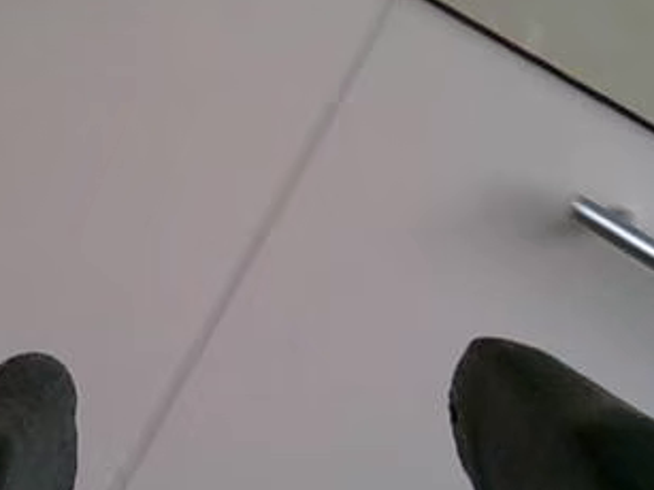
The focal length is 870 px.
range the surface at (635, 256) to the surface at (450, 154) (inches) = 4.0
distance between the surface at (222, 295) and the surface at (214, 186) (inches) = 2.8
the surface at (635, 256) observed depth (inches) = 16.9
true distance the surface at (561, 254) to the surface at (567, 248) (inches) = 0.2
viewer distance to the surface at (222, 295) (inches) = 20.9
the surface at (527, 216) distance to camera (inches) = 18.3
